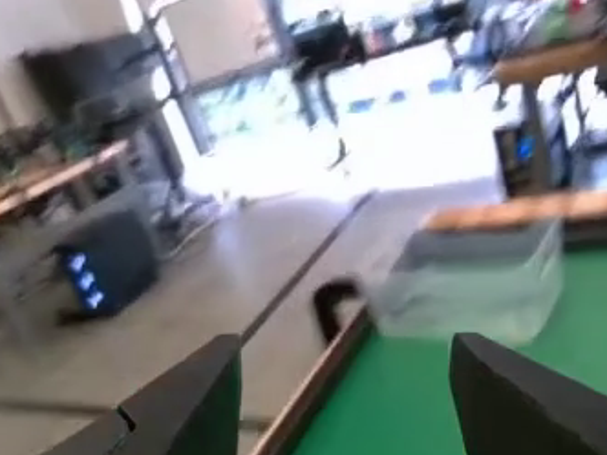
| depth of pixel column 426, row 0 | 12.9 ft |
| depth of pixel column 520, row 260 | 2.3 ft |
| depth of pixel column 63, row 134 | 11.9 ft |
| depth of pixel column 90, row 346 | 10.0 ft |
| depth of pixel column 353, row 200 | 12.9 ft |
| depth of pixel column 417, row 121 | 13.2 ft |
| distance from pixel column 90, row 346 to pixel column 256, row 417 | 4.7 ft |
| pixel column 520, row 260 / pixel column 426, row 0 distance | 11.8 ft |
